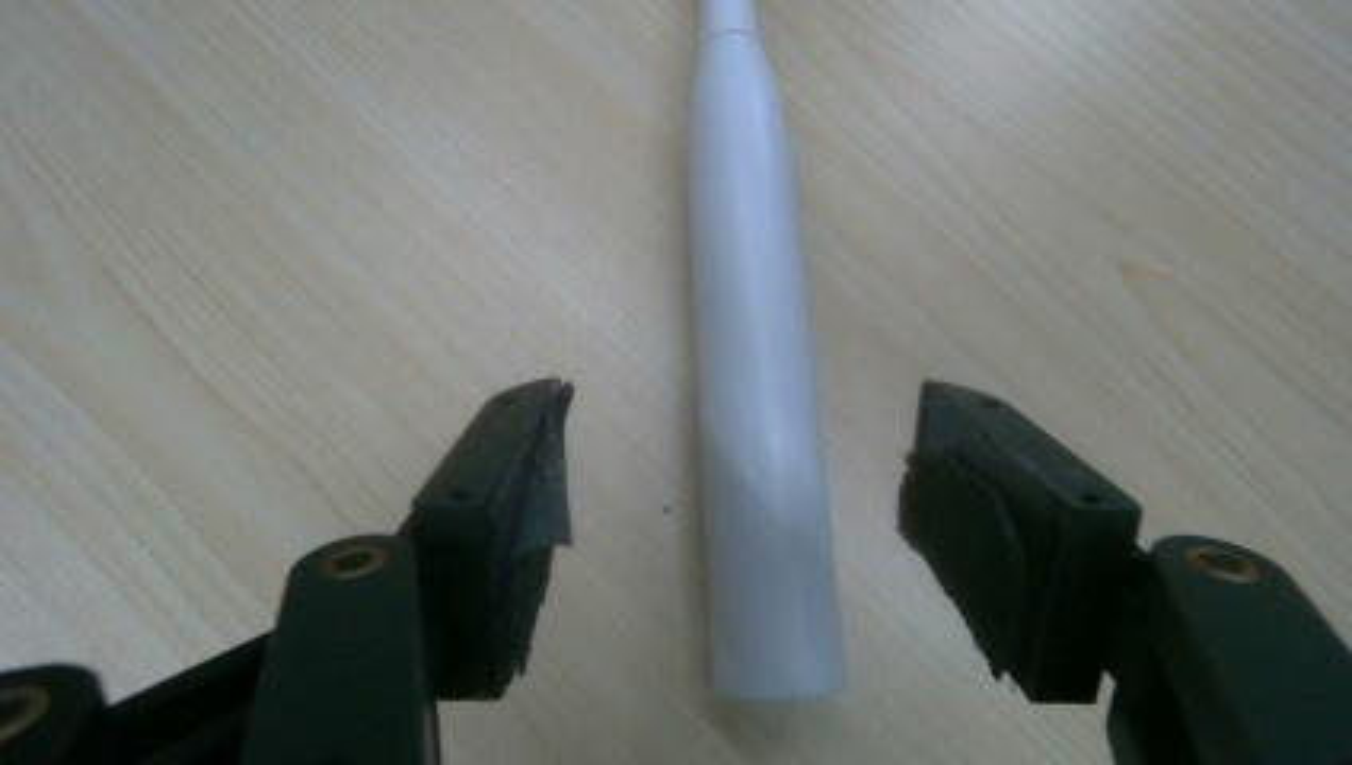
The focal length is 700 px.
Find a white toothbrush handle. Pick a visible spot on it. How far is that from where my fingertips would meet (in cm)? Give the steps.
Where the fingertips would meet: pixel (729, 422), depth ≈ 11.2 cm
White toothbrush handle: pixel (760, 384), depth ≈ 14.1 cm
Forward = object depth - fingertip depth = 14.1 - 11.2 = 2.9 cm
Right of the fingertips ≈ 0.9 cm
Down from the fingertips ≈ -0.6 cm
Total distance = sqrt(forward^2 + right^2 + down^2) = sqrt(2.9^2 + 0.9^2 + (-0.6)^2) = 3.1 cm
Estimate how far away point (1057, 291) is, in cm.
18.2
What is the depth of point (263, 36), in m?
0.18
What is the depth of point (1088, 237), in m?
0.19
